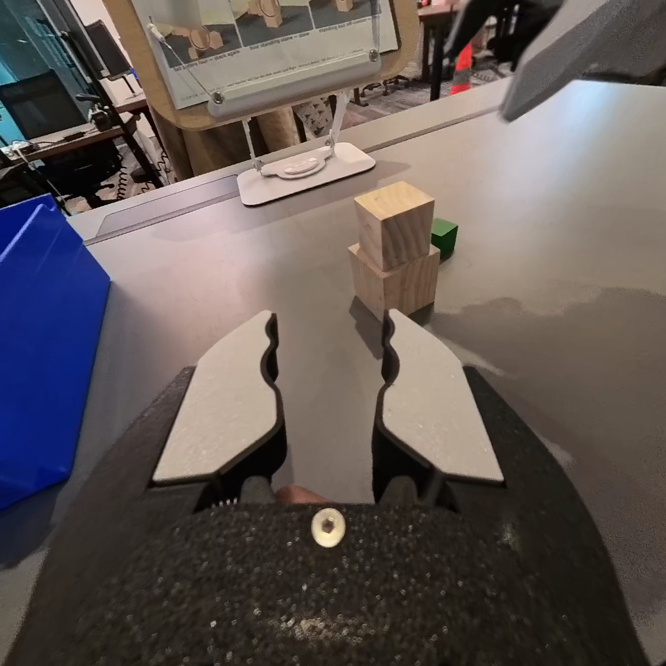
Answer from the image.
[request] Camera distance of the spot at pixel column 27, row 233? Report lengths in m. Reply in plain English.
[reply] The spot at pixel column 27, row 233 sits about 0.235 m away.
[request] The spot at pixel column 159, row 229 is how far from the spot at pixel column 197, row 569? Report lengths in m. Reply in plain English.
[reply] I'd say 0.512 m.
[request] Can you tell how far the spot at pixel column 459, row 350 is from the camera? Report lengths in m. Reply in plain English.
[reply] The depth is 0.203 m.
[request] Give the 3D distance separating the spot at pixel column 27, row 233 and the spot at pixel column 135, row 300. Report lengths in m. Reply in plain English.
[reply] The distance is about 0.102 m.
[request] what is the distance from camera to the spot at pixel column 159, row 229 minus the distance to the spot at pixel column 375, row 6
Report lengths in m. Reply in plain English.
[reply] 0.108 m farther.
